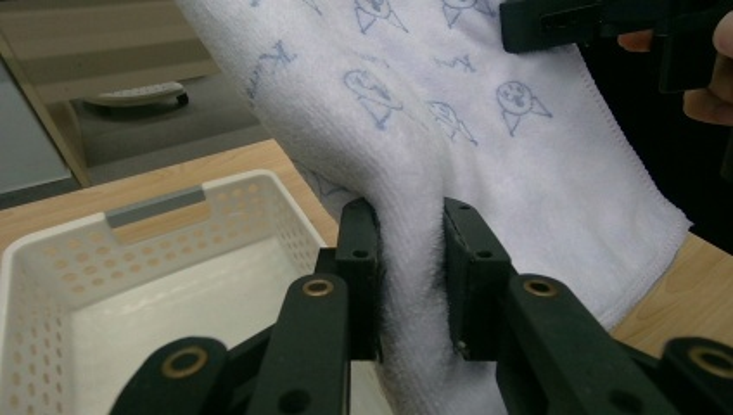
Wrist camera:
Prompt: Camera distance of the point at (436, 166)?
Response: 4.0 in

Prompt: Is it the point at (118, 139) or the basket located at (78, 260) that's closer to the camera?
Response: the basket located at (78, 260)

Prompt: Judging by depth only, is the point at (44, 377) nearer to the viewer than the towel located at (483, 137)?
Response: no

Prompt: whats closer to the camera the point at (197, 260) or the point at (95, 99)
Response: the point at (197, 260)

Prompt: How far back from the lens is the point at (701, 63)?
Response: 6.3 in

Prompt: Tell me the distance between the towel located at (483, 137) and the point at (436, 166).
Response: 2.7 in

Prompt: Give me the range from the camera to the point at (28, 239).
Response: 11.2 in

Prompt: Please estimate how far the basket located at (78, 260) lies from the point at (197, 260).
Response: 3.8 in

